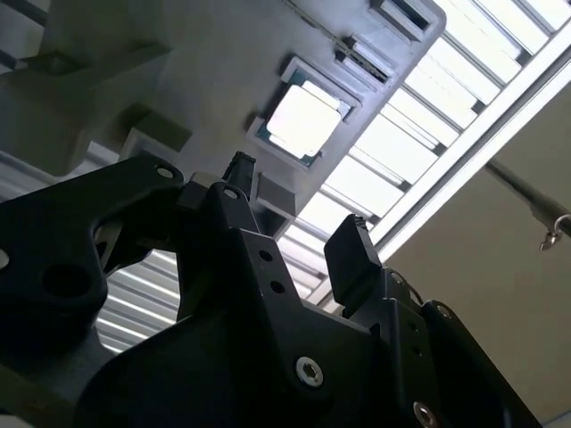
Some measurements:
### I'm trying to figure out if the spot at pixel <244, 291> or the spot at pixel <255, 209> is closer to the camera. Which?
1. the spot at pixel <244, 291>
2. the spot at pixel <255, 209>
1.

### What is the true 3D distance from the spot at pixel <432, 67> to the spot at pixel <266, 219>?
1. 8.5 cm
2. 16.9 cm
2.

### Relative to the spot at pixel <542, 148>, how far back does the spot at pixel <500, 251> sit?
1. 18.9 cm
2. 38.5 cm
1.

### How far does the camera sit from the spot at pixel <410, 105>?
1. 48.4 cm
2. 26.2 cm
2.

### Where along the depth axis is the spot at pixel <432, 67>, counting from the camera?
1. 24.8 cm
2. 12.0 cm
1.

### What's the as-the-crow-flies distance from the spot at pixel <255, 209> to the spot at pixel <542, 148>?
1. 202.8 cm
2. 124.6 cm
2.

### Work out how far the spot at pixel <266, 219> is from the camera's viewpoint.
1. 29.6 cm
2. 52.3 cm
1.

